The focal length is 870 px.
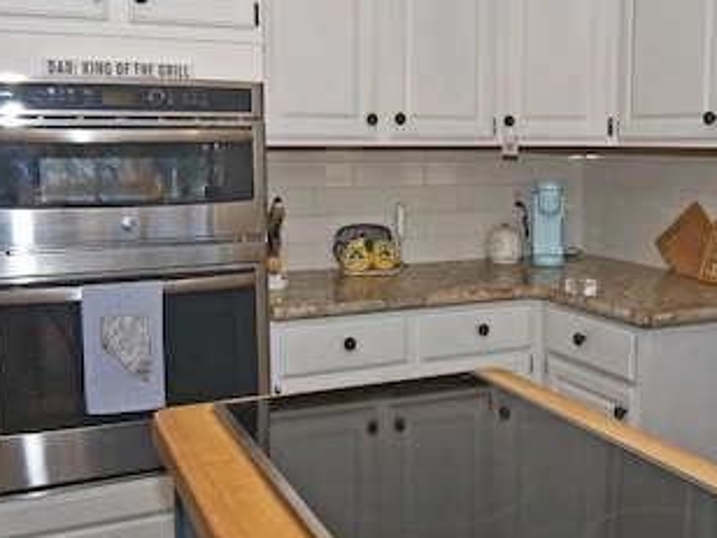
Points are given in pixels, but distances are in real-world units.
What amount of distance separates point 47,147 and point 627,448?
5.51 ft

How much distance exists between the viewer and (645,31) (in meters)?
2.81

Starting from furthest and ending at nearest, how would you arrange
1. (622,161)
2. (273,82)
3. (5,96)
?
(622,161) → (273,82) → (5,96)

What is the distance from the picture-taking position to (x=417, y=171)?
343 centimetres

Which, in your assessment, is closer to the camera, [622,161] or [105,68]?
[105,68]

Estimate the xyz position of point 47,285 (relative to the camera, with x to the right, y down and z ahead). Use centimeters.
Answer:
(-81, 4, 237)

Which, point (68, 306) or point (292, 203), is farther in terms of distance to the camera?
point (292, 203)

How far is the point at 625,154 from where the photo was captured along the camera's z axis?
3463 millimetres

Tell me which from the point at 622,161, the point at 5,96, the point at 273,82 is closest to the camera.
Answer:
the point at 5,96

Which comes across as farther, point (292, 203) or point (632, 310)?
point (292, 203)

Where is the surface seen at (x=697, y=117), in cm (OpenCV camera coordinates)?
(107, -48, 264)

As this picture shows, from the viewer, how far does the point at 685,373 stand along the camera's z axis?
2577 millimetres

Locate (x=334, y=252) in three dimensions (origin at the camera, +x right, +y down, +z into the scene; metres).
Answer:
(-0.09, -0.06, 3.33)

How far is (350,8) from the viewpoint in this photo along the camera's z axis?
2.88 meters

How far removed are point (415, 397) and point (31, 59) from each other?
1.42 m

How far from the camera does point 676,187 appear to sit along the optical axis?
10.6ft

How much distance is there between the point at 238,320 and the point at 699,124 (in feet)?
5.07

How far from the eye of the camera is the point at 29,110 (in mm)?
2301

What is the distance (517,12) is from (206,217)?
1.40 m

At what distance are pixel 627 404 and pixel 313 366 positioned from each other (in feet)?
3.18

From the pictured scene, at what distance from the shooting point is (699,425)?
8.61 ft

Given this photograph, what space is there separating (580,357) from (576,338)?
6cm

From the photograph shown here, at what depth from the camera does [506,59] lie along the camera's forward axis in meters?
3.10
